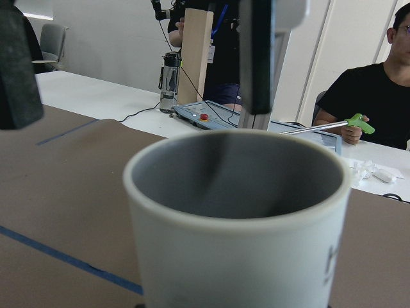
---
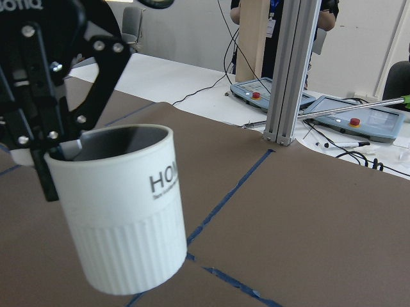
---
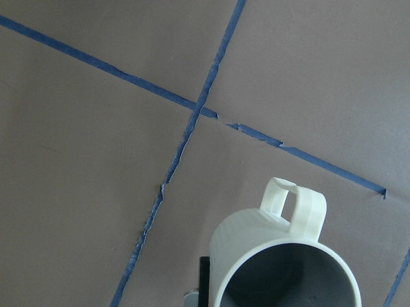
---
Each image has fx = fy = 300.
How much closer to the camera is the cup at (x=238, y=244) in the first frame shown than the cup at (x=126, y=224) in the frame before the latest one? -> 10.8cm
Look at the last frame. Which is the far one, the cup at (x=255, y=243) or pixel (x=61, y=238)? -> pixel (x=61, y=238)
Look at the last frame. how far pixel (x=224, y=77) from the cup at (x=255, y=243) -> around 26.0cm
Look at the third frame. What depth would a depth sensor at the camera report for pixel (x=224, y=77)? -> around 37.6cm
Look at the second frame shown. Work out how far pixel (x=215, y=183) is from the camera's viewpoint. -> around 57.1cm
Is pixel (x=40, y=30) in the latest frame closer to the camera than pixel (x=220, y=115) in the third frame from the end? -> yes
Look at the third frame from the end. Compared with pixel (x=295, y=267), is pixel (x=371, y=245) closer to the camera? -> no
